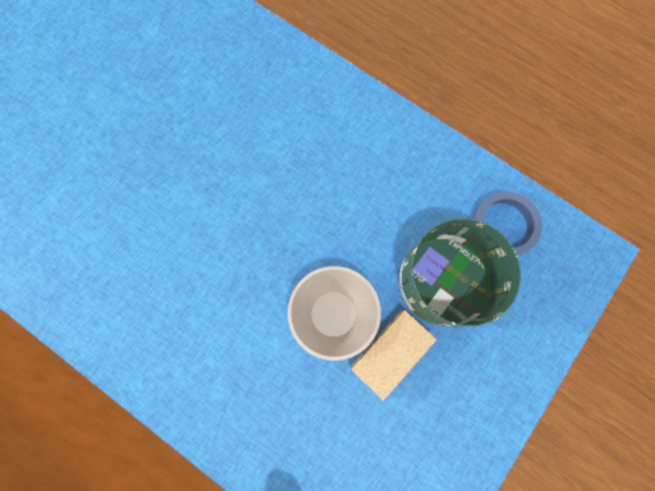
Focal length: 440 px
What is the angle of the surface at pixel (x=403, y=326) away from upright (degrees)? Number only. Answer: 89
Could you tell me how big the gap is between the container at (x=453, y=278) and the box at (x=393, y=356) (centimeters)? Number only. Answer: 1.0
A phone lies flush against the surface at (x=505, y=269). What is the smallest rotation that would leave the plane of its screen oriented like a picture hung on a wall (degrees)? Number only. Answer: 1
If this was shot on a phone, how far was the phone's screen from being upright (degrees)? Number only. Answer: 79
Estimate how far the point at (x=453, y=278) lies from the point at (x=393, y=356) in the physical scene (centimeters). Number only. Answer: 15.4
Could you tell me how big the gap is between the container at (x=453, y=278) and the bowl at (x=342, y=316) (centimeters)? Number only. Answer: 4.1
